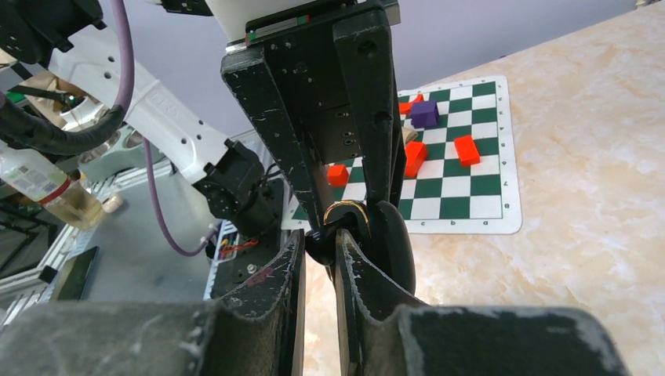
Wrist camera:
The distance from the camera to the spot at pixel <16, 20> is 0.31 metres.
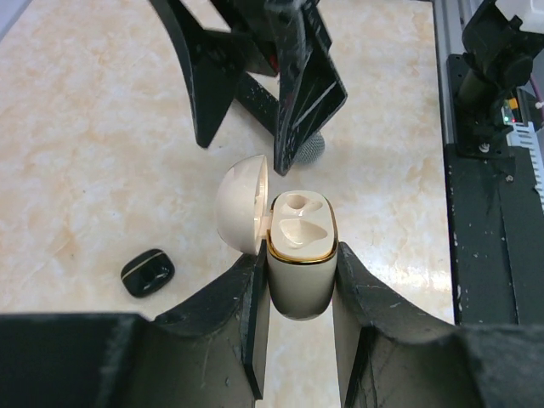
The distance from the camera to the spot at pixel <36, 61> is 0.60 metres.
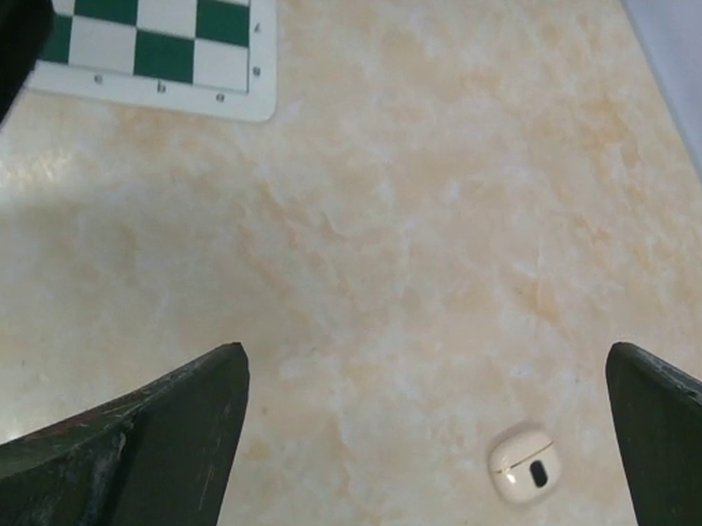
The distance from the camera to the spot at pixel <353, 168> is 0.46 metres.
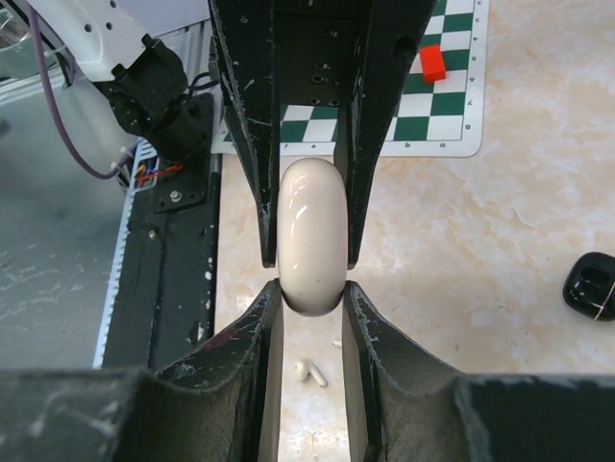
The distance from the camera to the spot at pixel <592, 80> is 0.43 metres.
